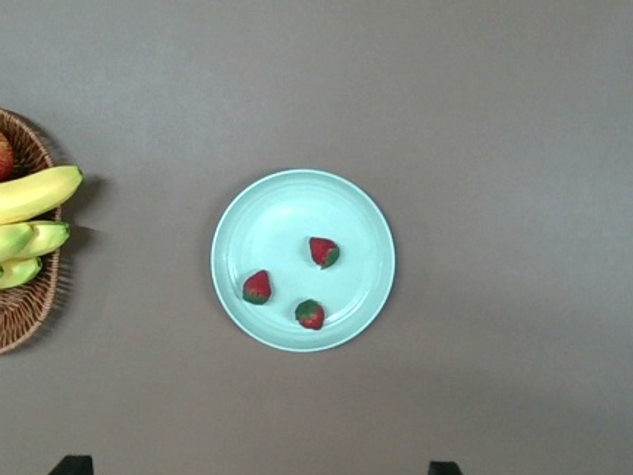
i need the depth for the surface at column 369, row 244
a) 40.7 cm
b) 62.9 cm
b) 62.9 cm
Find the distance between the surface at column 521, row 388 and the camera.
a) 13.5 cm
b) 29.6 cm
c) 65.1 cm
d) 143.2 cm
c) 65.1 cm
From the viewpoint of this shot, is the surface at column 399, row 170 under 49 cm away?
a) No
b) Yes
a) No
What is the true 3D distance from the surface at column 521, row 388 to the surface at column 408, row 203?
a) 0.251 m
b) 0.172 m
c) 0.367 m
a) 0.251 m
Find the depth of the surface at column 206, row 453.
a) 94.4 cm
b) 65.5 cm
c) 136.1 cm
b) 65.5 cm
